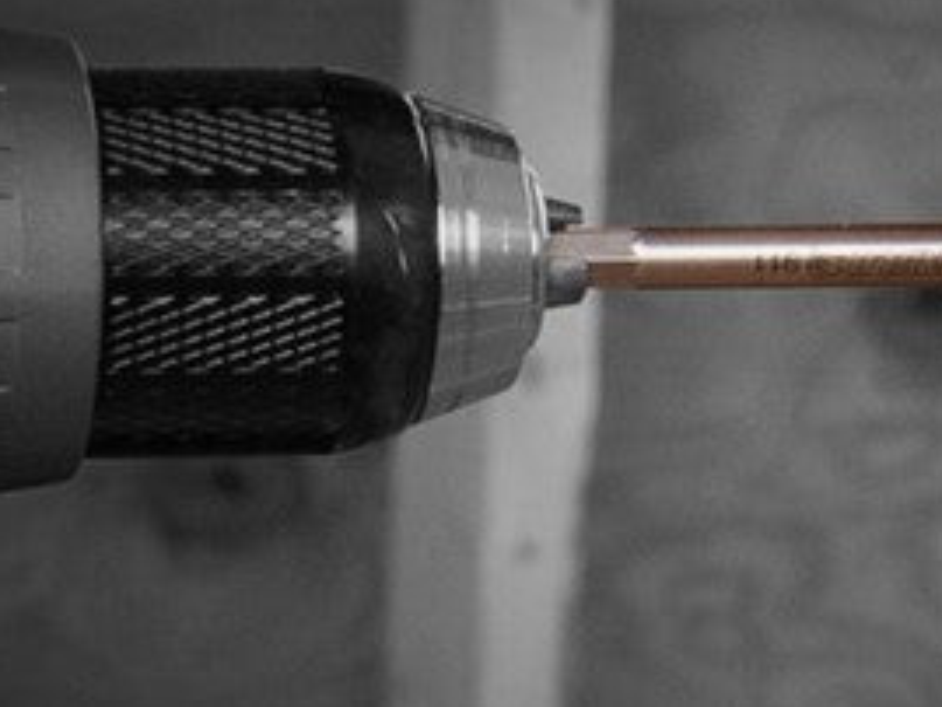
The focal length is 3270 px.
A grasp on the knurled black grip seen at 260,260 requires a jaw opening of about 4.3 centimetres.
